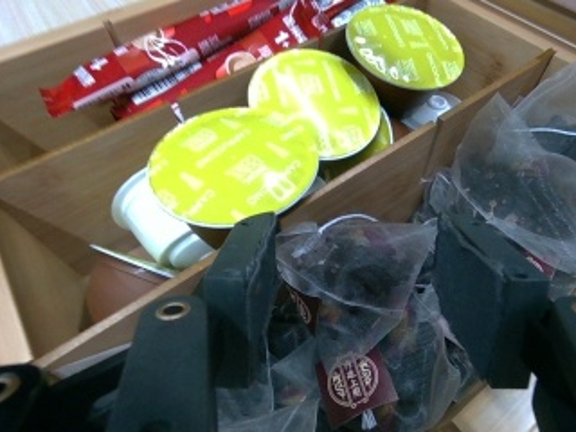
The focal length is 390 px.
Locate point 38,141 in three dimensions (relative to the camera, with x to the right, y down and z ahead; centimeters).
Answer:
(-12.1, -3.6, 20.0)

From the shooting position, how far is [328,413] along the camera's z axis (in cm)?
10.5

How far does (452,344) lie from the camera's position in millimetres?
121

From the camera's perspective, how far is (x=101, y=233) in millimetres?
170

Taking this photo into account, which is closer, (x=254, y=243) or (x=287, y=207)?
(x=254, y=243)

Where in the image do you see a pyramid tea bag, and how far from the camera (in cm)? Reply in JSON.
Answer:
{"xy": [355, 270], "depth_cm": 10.9}

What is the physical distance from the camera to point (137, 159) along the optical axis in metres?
0.155

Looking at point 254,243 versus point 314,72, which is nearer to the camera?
point 254,243

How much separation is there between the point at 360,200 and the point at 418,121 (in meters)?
0.068

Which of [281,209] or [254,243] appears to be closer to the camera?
[254,243]

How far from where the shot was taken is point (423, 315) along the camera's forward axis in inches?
4.81

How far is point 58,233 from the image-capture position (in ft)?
0.519

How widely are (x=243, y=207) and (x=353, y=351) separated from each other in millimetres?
51

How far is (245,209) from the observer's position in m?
0.111

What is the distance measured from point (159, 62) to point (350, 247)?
0.114m

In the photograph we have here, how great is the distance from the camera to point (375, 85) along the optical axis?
0.523 ft

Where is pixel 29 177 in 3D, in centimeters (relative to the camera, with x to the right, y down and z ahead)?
(-8.6, -1.3, 13.7)

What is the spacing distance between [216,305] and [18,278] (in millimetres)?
83
